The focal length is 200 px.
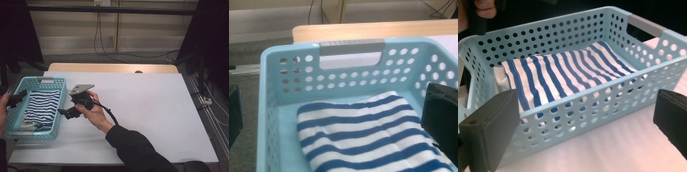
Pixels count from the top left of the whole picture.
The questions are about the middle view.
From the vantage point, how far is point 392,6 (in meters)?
2.091

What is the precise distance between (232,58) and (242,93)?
33.2cm

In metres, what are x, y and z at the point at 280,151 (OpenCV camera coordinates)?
(-0.070, 0.073, 0.214)

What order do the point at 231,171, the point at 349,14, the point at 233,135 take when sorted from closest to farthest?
the point at 233,135 → the point at 231,171 → the point at 349,14

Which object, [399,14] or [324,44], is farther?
[399,14]

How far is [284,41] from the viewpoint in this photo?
1.432 meters

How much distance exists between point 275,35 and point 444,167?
149.1 cm

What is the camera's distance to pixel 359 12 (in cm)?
191.1

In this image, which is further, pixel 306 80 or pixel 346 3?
pixel 346 3

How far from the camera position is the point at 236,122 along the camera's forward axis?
8.4 cm

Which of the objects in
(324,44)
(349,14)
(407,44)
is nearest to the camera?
(324,44)

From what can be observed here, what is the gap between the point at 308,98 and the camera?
0.268 metres

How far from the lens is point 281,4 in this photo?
1.307 m

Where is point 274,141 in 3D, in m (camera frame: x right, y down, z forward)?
(-0.064, 0.052, 0.178)

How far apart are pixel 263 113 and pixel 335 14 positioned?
1.551 m

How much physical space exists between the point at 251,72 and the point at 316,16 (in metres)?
0.793

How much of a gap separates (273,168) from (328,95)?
137 mm

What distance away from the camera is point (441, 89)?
8.6cm

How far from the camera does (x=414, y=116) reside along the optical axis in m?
0.247

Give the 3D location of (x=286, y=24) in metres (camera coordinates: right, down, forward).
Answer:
(-0.478, -0.514, 1.584)

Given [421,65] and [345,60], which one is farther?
[345,60]

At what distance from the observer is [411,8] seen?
6.945 ft

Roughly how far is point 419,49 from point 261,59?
194 millimetres
